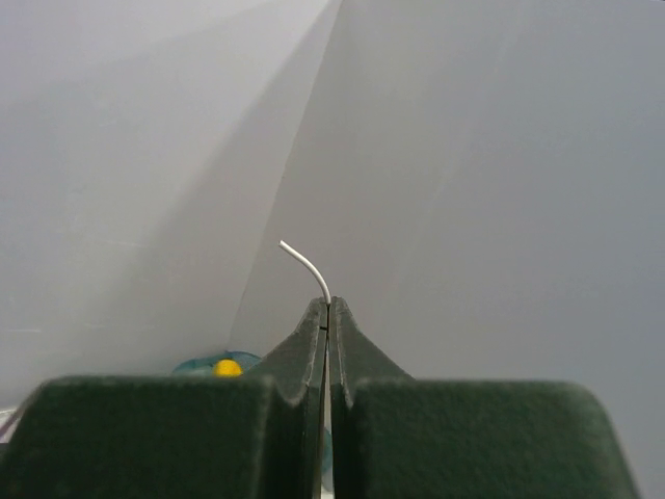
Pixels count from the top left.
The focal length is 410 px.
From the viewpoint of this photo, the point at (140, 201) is 77.5 cm away.
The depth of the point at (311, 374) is 8.0 cm.
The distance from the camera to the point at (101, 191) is 71.8 cm.
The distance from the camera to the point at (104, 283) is 80.4 cm.
